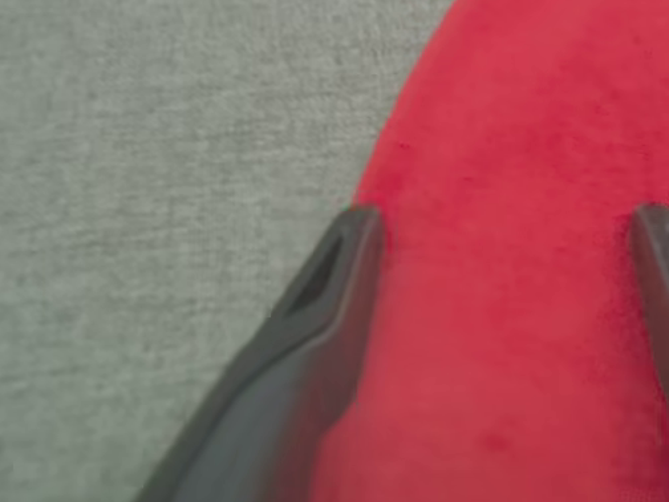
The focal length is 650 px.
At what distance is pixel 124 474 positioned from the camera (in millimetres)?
93

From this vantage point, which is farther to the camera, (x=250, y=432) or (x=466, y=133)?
(x=466, y=133)

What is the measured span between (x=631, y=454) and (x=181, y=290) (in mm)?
66

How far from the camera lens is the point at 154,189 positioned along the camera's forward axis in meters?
0.112

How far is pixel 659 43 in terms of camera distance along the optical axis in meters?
0.102

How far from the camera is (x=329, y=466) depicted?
0.087 metres

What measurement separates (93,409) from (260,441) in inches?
1.34

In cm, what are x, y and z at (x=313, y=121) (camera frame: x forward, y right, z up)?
(11.2, -0.3, 2.2)

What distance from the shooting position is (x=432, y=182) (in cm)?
10.4

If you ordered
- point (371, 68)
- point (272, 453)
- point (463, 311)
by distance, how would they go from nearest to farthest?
point (272, 453) → point (463, 311) → point (371, 68)

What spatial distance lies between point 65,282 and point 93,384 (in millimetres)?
17

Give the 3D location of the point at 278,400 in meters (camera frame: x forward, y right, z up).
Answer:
(0.076, -0.005, -0.016)

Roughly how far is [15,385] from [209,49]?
61 millimetres

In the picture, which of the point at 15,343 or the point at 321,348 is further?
the point at 15,343

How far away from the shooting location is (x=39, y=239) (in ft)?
0.369

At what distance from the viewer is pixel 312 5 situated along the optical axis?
0.126 meters

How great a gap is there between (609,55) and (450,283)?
1.98 inches

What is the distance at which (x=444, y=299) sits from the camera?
0.095m

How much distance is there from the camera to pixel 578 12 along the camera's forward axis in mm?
111

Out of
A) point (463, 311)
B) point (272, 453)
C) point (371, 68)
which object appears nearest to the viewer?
point (272, 453)

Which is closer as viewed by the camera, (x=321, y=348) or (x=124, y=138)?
(x=321, y=348)

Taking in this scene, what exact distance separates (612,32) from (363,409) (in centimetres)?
7.6

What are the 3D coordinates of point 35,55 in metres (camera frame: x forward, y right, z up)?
(0.133, -0.053, 0.036)
